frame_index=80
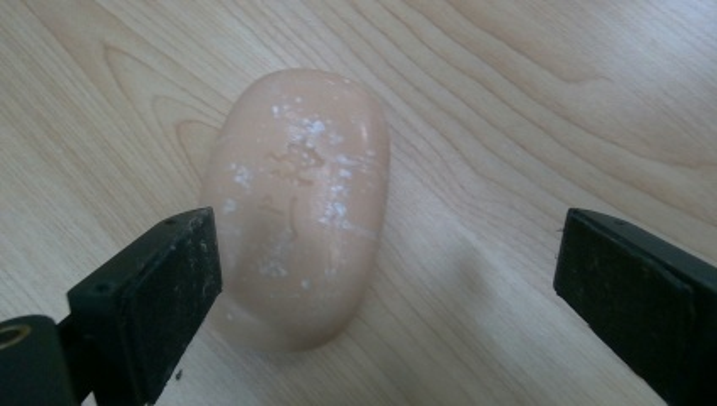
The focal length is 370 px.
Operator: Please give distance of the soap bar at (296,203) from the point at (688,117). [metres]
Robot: About 0.153 metres.
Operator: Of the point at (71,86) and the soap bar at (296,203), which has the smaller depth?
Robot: The soap bar at (296,203).
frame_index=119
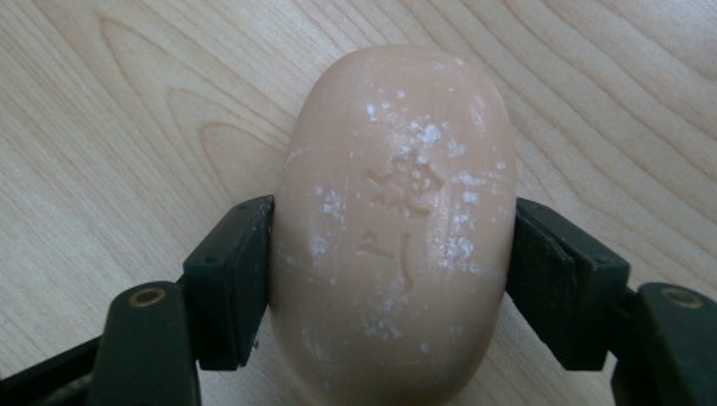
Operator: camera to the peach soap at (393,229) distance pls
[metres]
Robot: About 0.069 metres.
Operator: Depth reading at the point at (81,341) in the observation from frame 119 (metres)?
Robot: About 0.105 metres.
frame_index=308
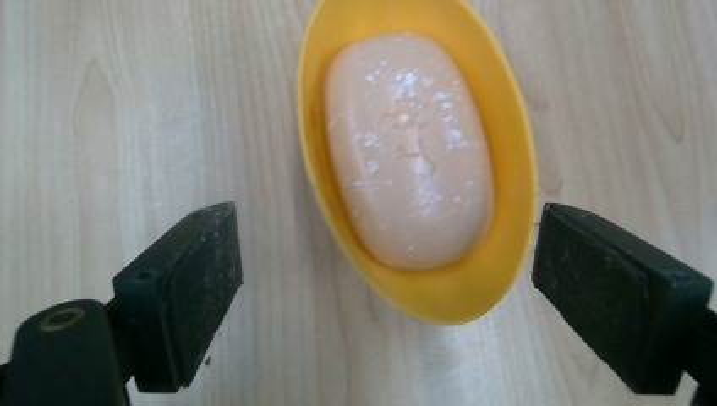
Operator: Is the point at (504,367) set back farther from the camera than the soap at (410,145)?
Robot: Yes.
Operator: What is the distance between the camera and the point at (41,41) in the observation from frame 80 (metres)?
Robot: About 0.148 metres.
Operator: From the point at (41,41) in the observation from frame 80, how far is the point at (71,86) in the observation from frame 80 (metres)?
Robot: About 0.025 metres.
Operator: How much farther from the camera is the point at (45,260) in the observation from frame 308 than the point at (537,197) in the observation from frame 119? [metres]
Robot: 0.072 metres.
